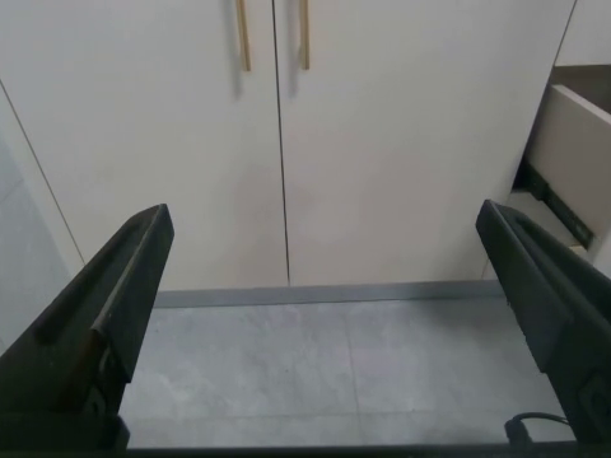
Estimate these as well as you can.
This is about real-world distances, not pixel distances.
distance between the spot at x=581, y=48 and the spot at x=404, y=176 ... 31.6 centimetres
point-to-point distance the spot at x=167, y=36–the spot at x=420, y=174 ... 46.1 centimetres
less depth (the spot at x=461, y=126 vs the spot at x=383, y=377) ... the spot at x=461, y=126
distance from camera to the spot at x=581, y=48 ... 61.3 centimetres
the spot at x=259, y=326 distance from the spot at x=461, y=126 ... 59.8 centimetres
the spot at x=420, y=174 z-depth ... 73.3 centimetres
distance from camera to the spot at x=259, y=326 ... 94.6 centimetres
